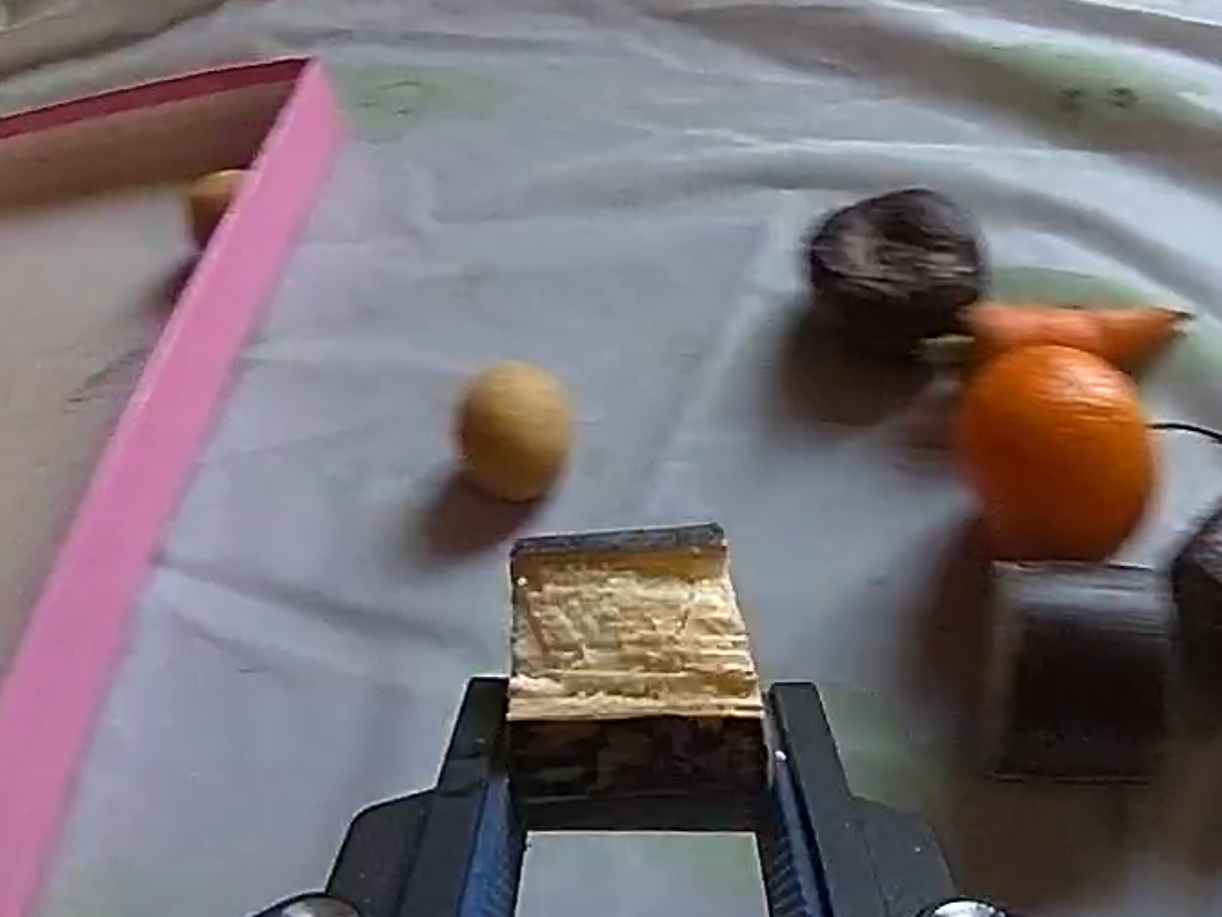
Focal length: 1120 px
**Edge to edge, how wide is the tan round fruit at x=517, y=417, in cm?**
approximately 2.4 cm

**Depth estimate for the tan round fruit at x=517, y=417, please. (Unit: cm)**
approximately 22.7 cm

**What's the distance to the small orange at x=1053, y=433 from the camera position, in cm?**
approximately 18.3 cm

